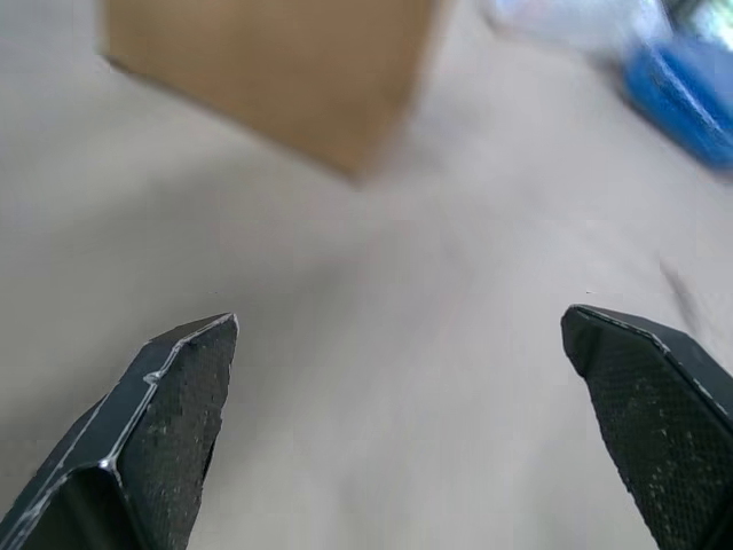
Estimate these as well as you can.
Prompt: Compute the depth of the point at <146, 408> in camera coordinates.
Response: 2.5 inches

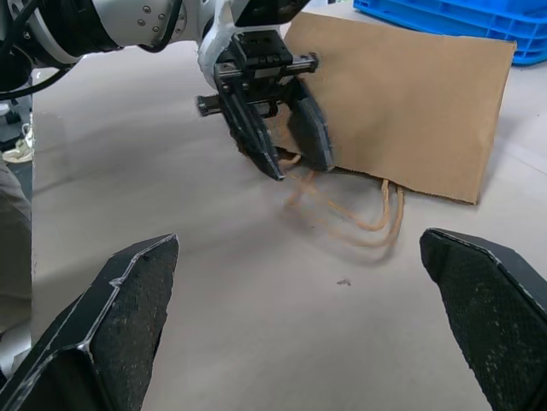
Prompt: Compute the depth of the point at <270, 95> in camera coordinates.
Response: 9.5 inches

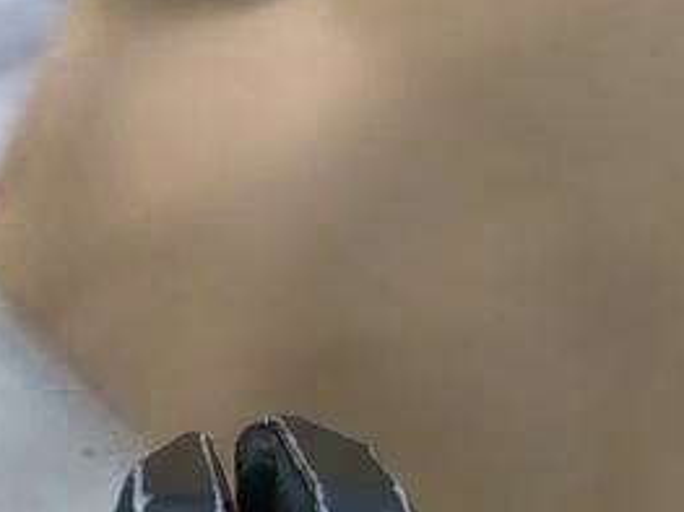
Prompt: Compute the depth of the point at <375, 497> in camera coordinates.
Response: 3.1 inches

